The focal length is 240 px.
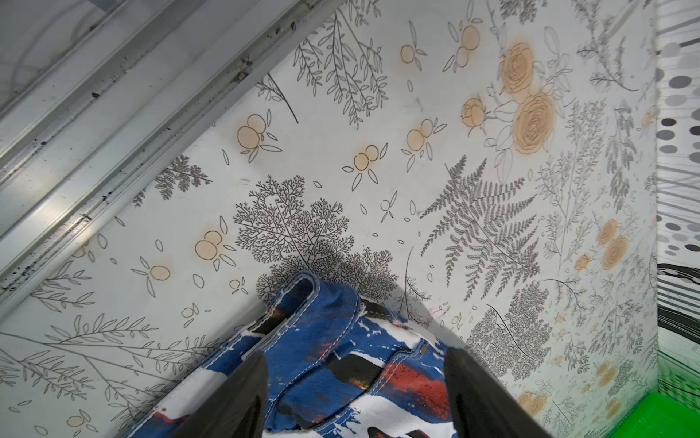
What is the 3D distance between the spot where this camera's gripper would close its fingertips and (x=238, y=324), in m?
0.096

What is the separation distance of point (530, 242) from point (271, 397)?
0.249 m

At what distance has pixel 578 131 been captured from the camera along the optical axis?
0.206 m

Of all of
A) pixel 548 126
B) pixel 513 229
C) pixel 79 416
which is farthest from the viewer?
pixel 513 229

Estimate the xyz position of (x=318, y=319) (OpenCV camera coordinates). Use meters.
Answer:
(-0.022, 0.057, 0.151)

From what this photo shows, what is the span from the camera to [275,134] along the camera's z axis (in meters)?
0.130

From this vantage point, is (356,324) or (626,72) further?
(626,72)

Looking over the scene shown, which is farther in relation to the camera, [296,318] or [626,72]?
[626,72]

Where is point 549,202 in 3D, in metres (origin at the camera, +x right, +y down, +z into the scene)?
(0.178, -0.016, 0.222)

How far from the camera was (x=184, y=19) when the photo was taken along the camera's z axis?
0.371ft

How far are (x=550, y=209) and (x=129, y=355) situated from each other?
1.084 ft

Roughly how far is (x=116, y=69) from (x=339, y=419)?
249mm

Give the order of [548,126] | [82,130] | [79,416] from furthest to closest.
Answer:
1. [548,126]
2. [79,416]
3. [82,130]

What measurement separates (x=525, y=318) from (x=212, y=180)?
32.2 centimetres

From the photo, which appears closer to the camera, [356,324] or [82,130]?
[82,130]

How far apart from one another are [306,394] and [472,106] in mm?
220

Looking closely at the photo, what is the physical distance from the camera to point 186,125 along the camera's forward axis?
120mm

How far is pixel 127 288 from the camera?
0.129 m

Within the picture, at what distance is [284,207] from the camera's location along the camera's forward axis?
0.471 ft

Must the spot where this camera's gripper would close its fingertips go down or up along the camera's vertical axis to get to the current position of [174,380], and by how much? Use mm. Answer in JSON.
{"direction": "down", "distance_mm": 43}

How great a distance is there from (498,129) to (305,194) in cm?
14.6

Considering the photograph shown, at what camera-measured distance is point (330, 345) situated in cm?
16.1

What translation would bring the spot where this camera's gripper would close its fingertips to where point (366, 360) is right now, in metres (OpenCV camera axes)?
(0.010, 0.047, 0.088)

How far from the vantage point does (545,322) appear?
0.936 ft

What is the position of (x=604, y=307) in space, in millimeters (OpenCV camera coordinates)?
(335, 109, 326)

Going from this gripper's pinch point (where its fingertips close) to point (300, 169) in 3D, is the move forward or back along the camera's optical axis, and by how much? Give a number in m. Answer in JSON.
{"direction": "forward", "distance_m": 0.045}

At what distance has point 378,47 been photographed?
13.4 centimetres
